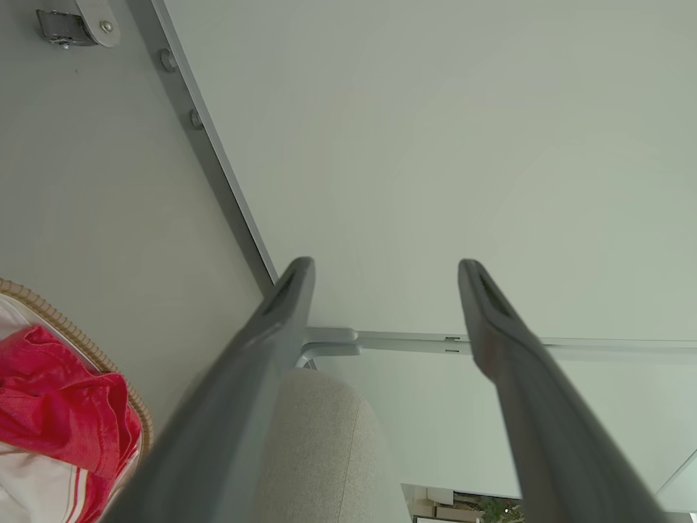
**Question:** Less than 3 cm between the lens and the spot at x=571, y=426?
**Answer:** no

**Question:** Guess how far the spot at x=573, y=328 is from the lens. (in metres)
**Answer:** 0.760

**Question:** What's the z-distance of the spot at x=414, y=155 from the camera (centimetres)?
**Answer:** 58.0

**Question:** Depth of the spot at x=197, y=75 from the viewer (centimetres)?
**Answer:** 57.6

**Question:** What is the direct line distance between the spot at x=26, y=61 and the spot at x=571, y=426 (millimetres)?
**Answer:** 622

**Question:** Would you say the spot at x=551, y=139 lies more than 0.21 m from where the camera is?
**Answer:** yes

